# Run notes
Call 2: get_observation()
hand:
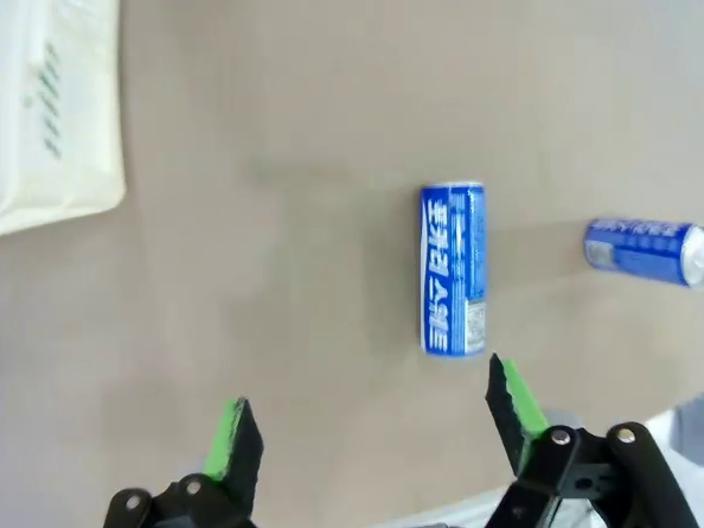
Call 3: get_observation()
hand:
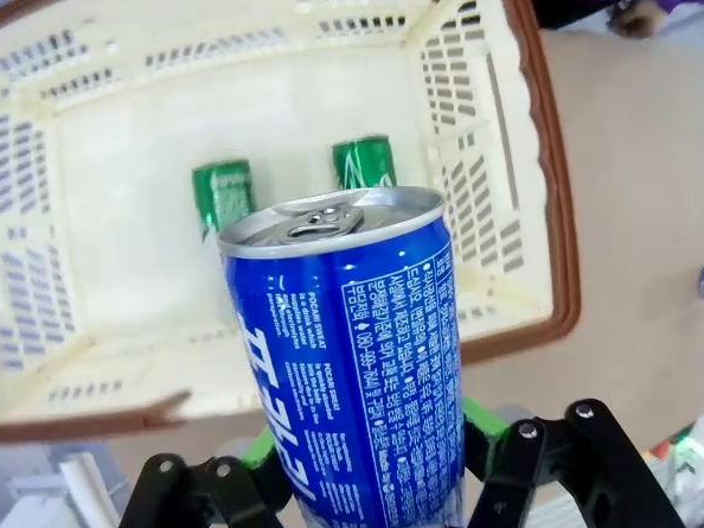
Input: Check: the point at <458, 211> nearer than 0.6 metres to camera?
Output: Yes
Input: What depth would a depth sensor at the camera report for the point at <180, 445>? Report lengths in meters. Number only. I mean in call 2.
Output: 0.332
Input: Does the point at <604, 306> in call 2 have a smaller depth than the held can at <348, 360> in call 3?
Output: No
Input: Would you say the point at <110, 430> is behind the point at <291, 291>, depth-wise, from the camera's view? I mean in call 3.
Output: Yes
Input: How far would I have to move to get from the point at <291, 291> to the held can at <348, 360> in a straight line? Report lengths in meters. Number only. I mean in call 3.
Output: 0.018
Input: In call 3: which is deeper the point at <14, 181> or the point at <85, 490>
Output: point at <85, 490>
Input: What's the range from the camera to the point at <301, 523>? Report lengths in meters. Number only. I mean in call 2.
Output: 0.359
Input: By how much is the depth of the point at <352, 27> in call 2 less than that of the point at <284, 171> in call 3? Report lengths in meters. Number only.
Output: 0.064
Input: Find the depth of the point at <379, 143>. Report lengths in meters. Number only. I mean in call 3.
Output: 0.319
